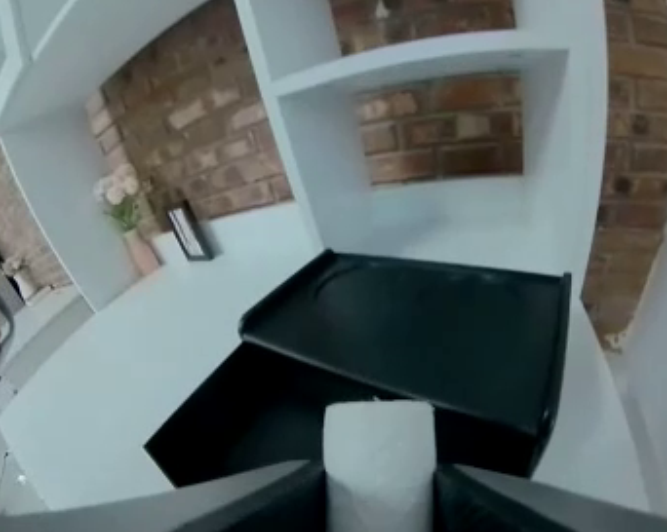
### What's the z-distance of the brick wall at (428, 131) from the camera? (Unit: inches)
The brick wall at (428, 131) sits about 20.9 inches away.

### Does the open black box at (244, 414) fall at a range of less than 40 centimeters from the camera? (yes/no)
Yes.

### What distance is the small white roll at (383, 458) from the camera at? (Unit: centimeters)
7.9 centimeters from the camera.

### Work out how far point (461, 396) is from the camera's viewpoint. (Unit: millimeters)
136 millimeters or so.

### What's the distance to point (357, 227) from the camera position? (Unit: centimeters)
I'd say 44.8 centimeters.

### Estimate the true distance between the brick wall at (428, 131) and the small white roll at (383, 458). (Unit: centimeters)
Estimated: 57.6 centimeters.

